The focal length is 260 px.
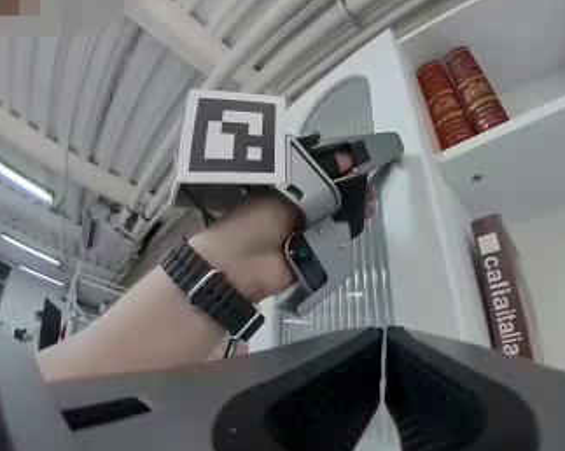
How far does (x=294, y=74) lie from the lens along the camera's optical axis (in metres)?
1.17

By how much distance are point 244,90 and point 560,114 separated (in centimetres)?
134.4

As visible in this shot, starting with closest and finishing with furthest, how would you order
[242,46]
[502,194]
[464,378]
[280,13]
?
[464,378] < [502,194] < [280,13] < [242,46]

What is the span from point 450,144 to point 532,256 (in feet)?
0.75

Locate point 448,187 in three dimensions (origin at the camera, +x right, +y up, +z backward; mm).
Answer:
(184, 42, -254)

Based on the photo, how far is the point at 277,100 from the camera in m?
0.18

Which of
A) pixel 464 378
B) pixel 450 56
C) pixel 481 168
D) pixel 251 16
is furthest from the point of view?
pixel 251 16

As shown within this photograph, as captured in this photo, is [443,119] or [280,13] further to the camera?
[280,13]

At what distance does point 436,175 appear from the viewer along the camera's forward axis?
0.23 meters

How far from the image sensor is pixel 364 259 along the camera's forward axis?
10.32 inches

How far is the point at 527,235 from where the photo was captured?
294 mm

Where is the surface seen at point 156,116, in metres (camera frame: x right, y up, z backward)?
(-1.009, 0.796, -2.021)

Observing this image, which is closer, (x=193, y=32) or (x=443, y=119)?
(x=443, y=119)

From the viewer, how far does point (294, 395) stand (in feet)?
0.23

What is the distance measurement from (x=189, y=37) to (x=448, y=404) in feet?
5.51

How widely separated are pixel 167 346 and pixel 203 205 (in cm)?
9.5

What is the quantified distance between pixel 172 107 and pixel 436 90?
2014 mm

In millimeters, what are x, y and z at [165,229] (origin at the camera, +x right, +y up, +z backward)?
(-1220, -55, -2884)

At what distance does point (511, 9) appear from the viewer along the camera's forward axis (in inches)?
10.04

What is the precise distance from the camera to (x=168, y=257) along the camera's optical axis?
176 mm

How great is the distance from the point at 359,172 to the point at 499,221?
15.4cm

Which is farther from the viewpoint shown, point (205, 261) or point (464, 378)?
point (205, 261)

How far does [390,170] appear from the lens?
0.27m
